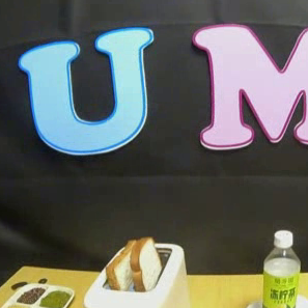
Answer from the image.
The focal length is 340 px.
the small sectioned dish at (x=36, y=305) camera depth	67.6 centimetres
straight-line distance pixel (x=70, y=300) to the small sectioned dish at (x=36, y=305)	8.4 centimetres
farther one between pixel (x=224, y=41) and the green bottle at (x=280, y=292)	pixel (x=224, y=41)
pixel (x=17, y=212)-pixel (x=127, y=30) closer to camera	pixel (x=127, y=30)
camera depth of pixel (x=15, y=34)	79.8 centimetres
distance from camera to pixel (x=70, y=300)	69.6 centimetres
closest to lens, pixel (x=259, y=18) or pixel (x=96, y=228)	pixel (x=259, y=18)
